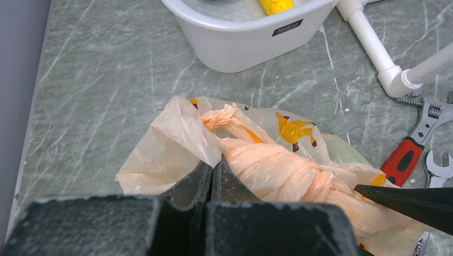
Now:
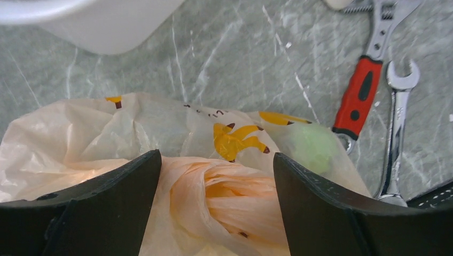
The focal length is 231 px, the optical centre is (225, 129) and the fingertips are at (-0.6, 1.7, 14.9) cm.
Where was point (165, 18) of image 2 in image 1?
[262, 61]
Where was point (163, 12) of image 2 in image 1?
[265, 56]
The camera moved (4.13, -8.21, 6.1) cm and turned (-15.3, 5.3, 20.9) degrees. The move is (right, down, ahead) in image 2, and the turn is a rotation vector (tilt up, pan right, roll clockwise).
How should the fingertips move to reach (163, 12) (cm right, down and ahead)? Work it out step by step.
Match in image 1: (265, 56)
Lens distortion: small
Without the rotation = (265, 56) rotated by (15.3, -5.3, -20.9) degrees = (203, -25)
Parallax in x = 203 - 163 = 40 px
Pixels from centre = 203 - 225 = -22 px
Depth = (focal length * move right - pixels from centre * move ahead) / parallax = (231 * 4.13 - (-22) * 6.1) / 40 = (954.03 - (-134.2)) / 40 = 1088.23 / 40 = 27.2 cm
Right of the camera ≈ -7.4 cm
Down from the camera ≈ -14.0 cm
Offset = (right, down, depth) - fingertips = (-7.4, -14.0, 27.2) - (-0.6, 1.7, 14.9) = (-6.8, -15.7, 12.3) cm
Between the fingers? no
